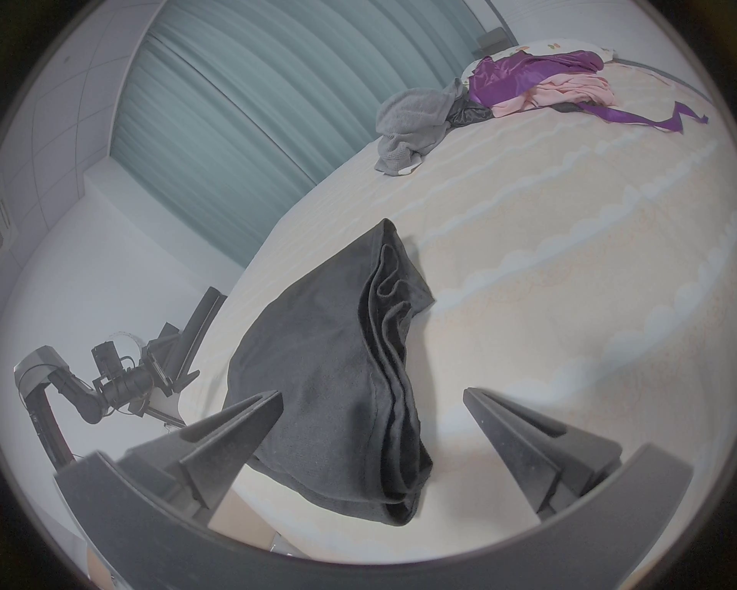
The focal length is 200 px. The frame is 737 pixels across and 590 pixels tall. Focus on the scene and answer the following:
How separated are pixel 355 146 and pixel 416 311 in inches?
62.32

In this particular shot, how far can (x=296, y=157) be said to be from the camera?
1328mm

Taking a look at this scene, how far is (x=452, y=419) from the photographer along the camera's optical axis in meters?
0.09

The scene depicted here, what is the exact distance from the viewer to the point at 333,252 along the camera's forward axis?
30.3 cm

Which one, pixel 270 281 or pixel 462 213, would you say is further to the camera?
pixel 270 281

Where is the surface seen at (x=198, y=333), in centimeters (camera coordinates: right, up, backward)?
(-177.2, -39.7, -167.2)

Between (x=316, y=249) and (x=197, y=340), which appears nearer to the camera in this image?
(x=316, y=249)

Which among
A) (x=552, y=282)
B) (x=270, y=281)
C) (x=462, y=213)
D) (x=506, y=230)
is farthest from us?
(x=270, y=281)

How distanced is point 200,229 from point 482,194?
280.1cm

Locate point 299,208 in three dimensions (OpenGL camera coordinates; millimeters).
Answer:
(-366, 461, -981)

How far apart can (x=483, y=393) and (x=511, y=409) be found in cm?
2.2

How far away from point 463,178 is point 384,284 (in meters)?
0.17

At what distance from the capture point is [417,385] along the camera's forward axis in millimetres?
112

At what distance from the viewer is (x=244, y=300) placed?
1.840 feet

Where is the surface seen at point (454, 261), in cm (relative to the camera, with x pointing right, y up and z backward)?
(6.7, 2.7, -14.5)

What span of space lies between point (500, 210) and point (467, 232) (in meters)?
0.04

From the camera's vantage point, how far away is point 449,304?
0.13m

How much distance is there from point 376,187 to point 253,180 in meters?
1.70

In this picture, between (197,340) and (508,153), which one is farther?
(197,340)

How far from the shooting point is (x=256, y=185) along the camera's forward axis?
1.50m

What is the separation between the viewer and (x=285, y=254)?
0.53m

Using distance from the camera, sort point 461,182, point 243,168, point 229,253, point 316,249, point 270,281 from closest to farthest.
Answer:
point 461,182, point 316,249, point 270,281, point 243,168, point 229,253

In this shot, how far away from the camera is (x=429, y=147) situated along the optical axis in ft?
1.05
